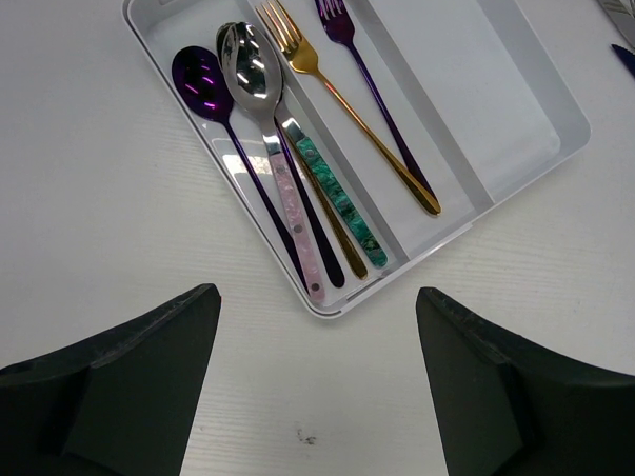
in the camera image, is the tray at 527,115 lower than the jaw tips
No.

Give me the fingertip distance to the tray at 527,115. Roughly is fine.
30 centimetres.

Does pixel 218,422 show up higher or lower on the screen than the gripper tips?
Lower.

